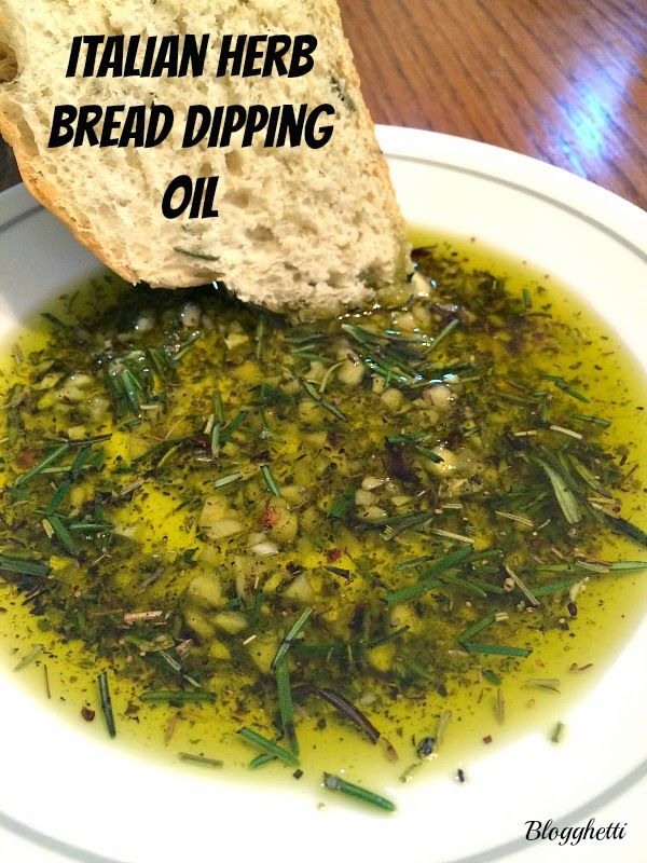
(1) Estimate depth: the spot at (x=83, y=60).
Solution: Maybe 258 millimeters.
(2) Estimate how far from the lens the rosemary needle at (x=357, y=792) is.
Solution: Depth: 204 millimeters.
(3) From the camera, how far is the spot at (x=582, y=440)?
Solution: About 267 millimeters from the camera.
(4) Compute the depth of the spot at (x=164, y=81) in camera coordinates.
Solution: 263 millimeters or so.
